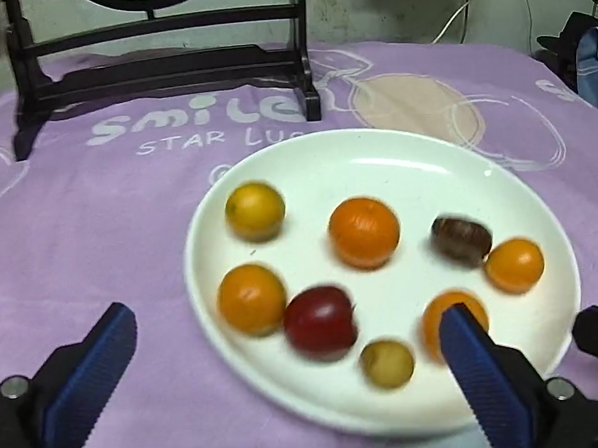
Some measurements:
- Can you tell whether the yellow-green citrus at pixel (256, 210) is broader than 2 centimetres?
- yes
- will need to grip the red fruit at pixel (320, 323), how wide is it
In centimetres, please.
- 3.5 centimetres
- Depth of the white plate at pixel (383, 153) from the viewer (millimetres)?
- 327 millimetres
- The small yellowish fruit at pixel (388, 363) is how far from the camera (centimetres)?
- 17.0 centimetres
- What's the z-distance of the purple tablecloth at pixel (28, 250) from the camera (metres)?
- 0.256 metres
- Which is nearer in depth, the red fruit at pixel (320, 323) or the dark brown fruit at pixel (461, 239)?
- the red fruit
